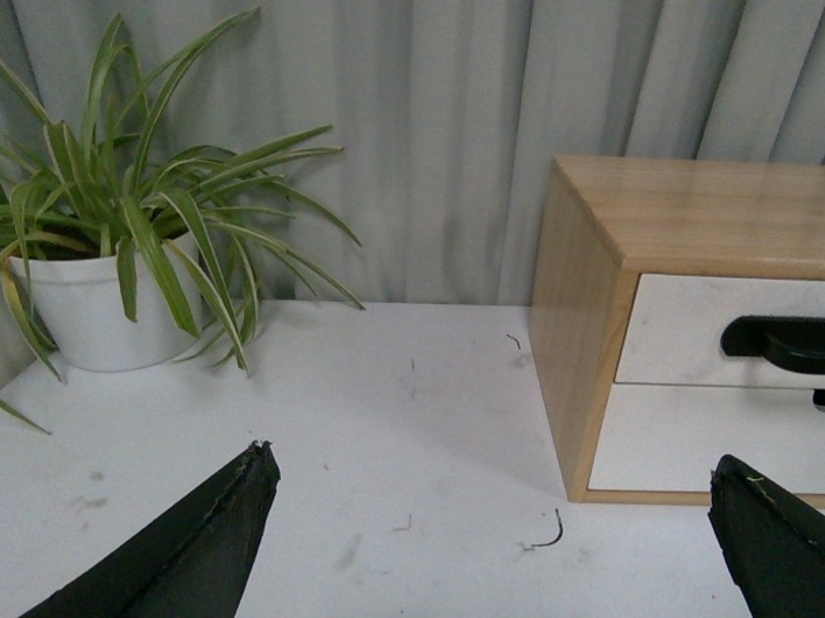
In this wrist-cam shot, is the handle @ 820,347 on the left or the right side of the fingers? Looks like right.
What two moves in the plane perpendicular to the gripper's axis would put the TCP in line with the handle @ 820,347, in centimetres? The in-plane displacement from the gripper axis to the handle @ 820,347 amounts to 22.2 cm to the right and 9.9 cm down.
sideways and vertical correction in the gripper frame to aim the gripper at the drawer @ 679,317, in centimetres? It's 14.2 cm to the right and 8.9 cm down in the gripper's frame.
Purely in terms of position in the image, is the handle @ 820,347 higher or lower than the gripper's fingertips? In the image, the handle @ 820,347 appears higher than the gripper's fingertips.
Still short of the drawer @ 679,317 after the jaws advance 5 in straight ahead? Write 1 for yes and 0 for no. 1
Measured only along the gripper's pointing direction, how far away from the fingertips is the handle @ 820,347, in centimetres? The handle @ 820,347: 19.9 cm.
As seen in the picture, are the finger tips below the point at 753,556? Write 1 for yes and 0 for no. 0.
